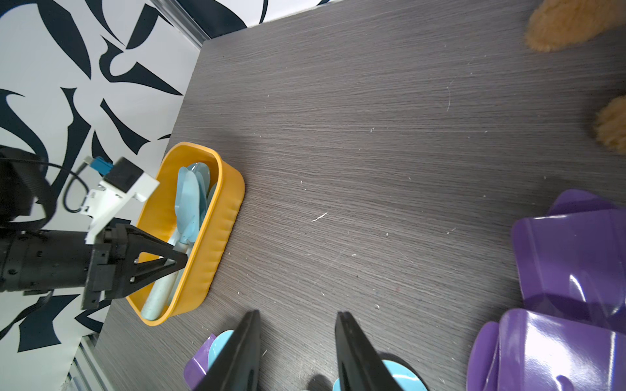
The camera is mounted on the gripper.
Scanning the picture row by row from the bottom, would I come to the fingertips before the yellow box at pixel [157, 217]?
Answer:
yes
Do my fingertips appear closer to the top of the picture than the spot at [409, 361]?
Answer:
yes
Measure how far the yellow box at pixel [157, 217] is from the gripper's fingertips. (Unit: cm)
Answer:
38.3 cm
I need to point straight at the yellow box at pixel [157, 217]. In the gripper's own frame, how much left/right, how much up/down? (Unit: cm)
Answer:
25.4 cm left / 11.4 cm down
